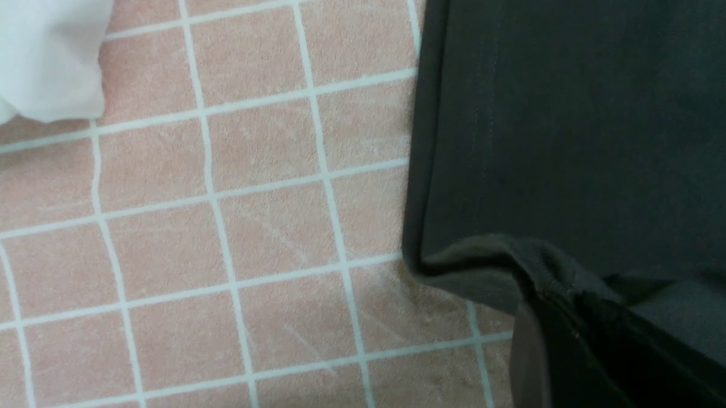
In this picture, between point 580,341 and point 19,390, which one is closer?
point 580,341

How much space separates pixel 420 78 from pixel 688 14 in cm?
10.9

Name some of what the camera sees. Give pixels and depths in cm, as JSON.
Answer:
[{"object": "white garment", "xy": [36, 41], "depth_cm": 17.1}]

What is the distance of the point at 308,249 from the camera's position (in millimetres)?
231

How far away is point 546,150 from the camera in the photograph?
22.0cm

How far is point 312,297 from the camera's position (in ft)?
0.758

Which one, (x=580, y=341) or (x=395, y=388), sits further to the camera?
(x=395, y=388)

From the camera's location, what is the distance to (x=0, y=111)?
0.669 ft

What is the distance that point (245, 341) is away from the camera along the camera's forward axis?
0.763 ft

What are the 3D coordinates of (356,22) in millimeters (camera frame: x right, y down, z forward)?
(-3, -77, 232)

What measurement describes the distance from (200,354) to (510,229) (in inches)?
5.52

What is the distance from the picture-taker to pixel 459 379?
22.7 cm

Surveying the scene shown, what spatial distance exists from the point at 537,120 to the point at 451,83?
1.48 inches

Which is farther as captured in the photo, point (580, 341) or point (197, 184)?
point (197, 184)

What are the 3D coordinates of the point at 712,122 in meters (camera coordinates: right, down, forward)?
(0.137, -0.032, 0.216)

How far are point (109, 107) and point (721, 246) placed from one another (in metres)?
0.256

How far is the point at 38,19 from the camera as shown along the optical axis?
16.8 cm

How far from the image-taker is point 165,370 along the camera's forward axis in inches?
9.22
